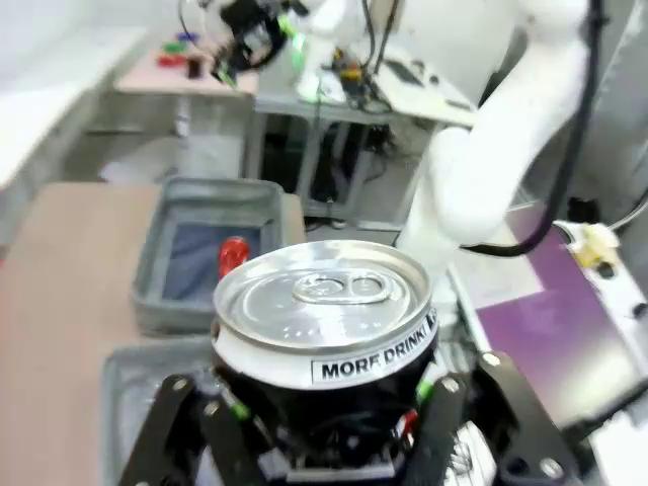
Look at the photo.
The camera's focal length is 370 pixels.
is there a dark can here Yes.
